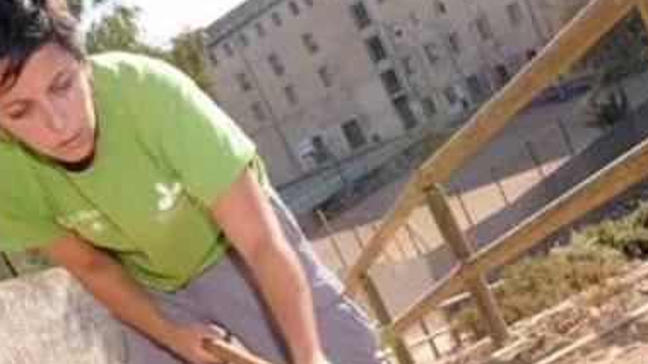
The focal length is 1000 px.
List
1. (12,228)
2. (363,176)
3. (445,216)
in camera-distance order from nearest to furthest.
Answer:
(12,228), (445,216), (363,176)

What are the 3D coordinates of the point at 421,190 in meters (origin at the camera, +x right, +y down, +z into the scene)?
(0.48, 0.04, 4.92)

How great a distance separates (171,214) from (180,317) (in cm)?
34

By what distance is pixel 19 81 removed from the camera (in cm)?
220

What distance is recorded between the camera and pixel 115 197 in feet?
7.99

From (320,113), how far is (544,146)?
19879 mm

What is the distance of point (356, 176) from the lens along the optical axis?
4790cm

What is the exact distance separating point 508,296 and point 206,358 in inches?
253

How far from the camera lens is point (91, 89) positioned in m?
2.39

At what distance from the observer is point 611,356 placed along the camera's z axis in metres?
3.24

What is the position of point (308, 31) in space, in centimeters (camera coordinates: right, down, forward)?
(-72, -803, 5517)

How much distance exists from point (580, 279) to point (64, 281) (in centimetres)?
407

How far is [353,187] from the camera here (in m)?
45.8

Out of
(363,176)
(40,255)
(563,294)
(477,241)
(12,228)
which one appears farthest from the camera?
(363,176)

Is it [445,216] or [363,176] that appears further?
[363,176]

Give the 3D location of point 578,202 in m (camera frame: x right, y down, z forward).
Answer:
(0.98, 0.08, 3.76)

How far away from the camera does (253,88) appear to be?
58.5m

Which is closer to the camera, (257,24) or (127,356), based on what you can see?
(127,356)

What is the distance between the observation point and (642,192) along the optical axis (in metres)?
26.2

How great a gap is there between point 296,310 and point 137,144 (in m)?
0.54

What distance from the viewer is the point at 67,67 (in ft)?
7.42

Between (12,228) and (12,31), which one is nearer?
(12,31)

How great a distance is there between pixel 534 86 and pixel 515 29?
43.3 metres
